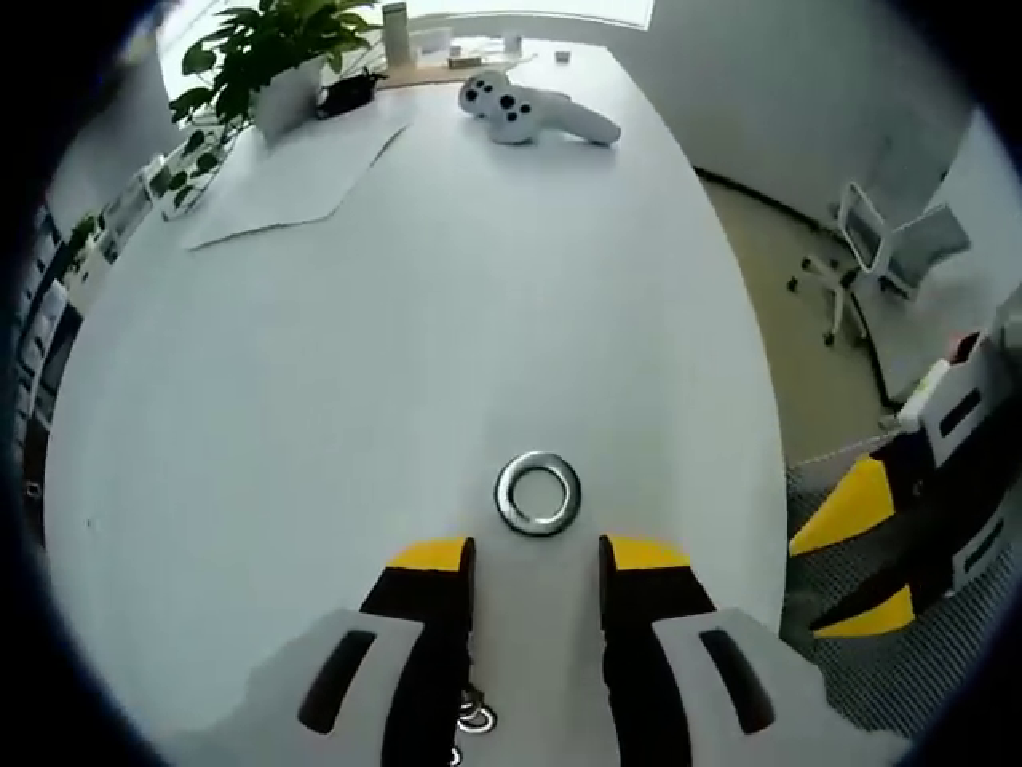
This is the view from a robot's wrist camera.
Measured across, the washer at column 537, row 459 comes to 0.035 m.
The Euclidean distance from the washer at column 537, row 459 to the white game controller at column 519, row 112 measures 0.299 m.
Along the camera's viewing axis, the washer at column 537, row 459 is 0.143 m out.
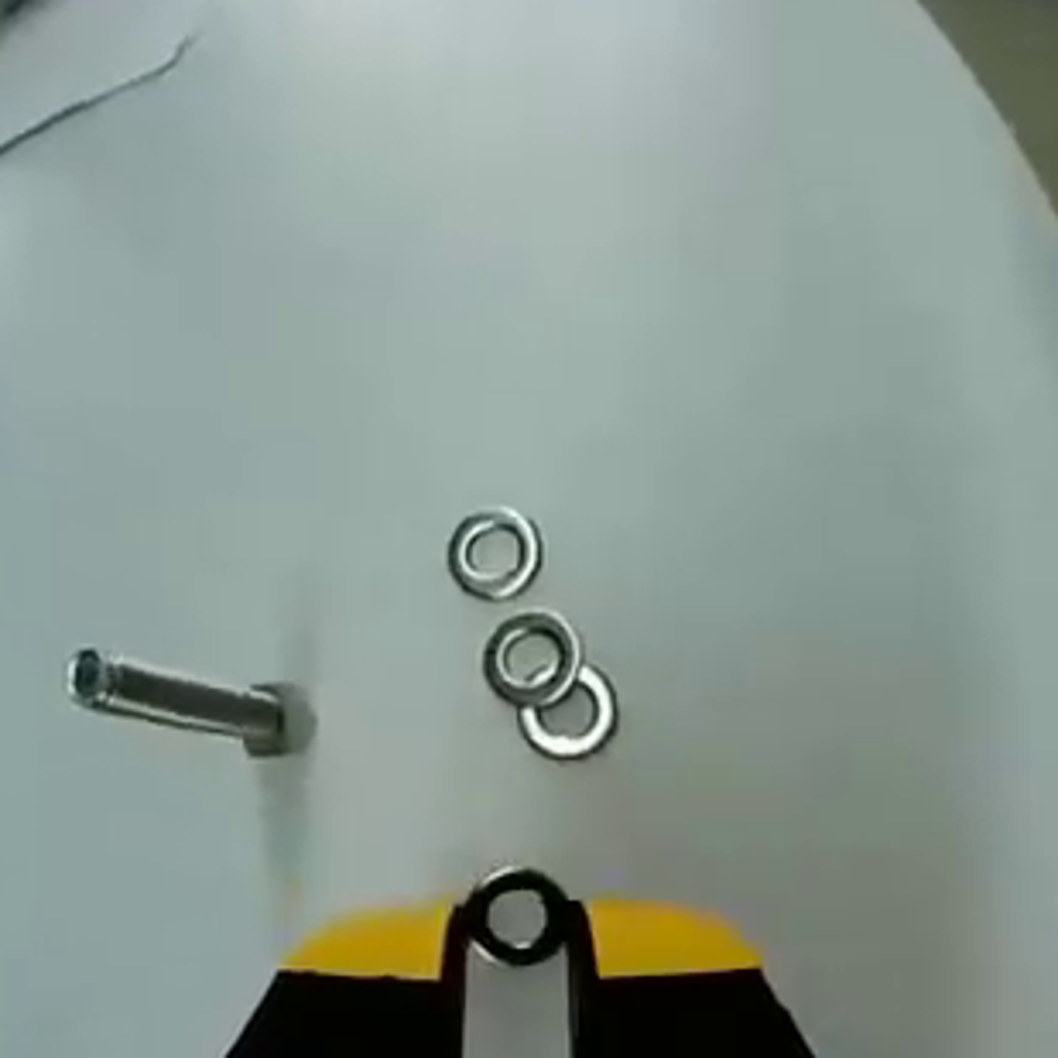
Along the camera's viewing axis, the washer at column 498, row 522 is 0.154 m out.
